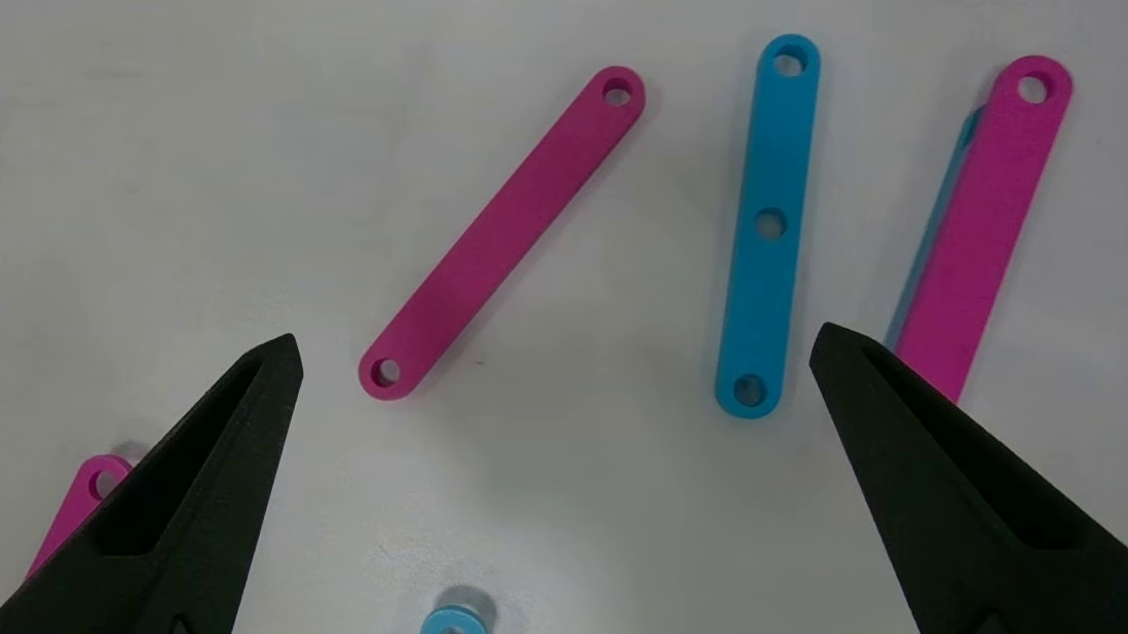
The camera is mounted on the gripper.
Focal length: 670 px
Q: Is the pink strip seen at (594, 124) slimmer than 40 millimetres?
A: yep
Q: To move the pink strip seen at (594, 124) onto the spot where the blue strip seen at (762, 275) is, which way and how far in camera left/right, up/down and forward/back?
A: 49 millimetres right; 47 millimetres down; 7 millimetres back
